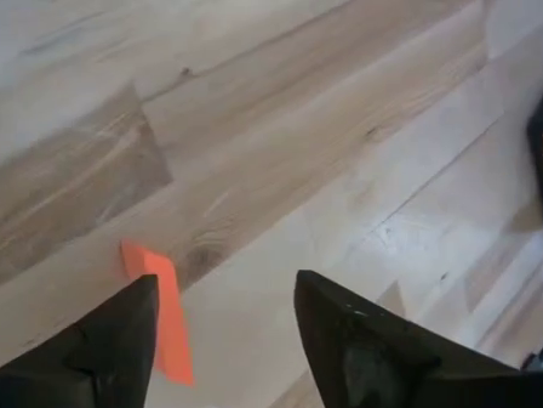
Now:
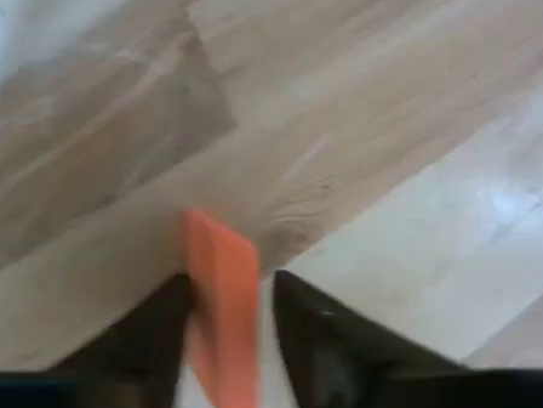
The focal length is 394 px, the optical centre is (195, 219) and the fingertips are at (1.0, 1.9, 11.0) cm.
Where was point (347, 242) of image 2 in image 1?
[248, 257]
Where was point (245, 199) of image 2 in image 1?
[179, 228]
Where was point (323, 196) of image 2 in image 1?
[230, 226]
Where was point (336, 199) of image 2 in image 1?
[239, 228]
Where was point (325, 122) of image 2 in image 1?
[226, 180]
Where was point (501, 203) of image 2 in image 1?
[347, 230]
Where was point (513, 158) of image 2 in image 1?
[352, 200]
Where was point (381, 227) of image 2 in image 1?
[266, 248]
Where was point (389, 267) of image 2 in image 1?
[273, 274]
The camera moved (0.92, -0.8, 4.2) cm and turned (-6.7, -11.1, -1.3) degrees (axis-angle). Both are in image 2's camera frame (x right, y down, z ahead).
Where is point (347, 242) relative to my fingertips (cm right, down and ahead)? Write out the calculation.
In image 1: (248, 257)
Lens distortion: small
With the camera's turn undone = (248, 257) rotated by (6.7, 11.1, 1.3) degrees = (328, 213)
Shift in y = 213 − 242 = -29 px
Pixels from centre = 213 − 219 = -6 px
Depth = (focal length × move down − pixels from centre × move ahead) ÷ shift = (394 × (-0.8) − (-6) × 4.2) ÷ (-29) = (-315.2 − (-25.2)) ÷ (-29) = -290 ÷ (-29) = 10.0 cm
Right of the camera = (x − centre x) × depth ÷ focal length = (347 − 195) × 10.0 ÷ 394 = 3.9 cm
Down from the camera = (y − centre y) × depth ÷ focal length = (242 − 219) × 10.0 ÷ 394 = 0.6 cm
From the fingertips = (right, down, depth) − fingertips = (3.9, 0.6, 10.0) − (1.0, 1.9, 11.0) = (2.9, -1.3, -1.0) cm
Between the fingers? maybe
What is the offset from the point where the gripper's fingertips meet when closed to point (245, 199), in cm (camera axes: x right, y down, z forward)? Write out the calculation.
In image 1: (179, 228)
Lens distortion: small
With the camera's turn undone = (179, 228) rotated by (6.7, 11.1, 1.3) degrees = (256, 182)
Shift in y = 182 − 199 = -17 px
Pixels from centre = 182 − 219 = -37 px
Depth = (focal length × move down − pixels from centre × move ahead) ÷ shift = (394 × (-0.8) − (-37) × 4.2) ÷ (-17) = (-315.2 − (-155.4)) ÷ (-17) = -159.8 ÷ (-17) = 9.4 cm
Right of the camera = (x − centre x) × depth ÷ focal length = (245 − 195) × 9.4 ÷ 394 = 1.2 cm
Down from the camera = (y − centre y) × depth ÷ focal length = (199 − 219) × 9.4 ÷ 394 = -0.5 cm
From the fingertips = (right, down, depth) − fingertips = (1.2, -0.5, 9.4) − (1.0, 1.9, 11.0) = (0.2, -2.4, -1.6) cm
Between the fingers? no
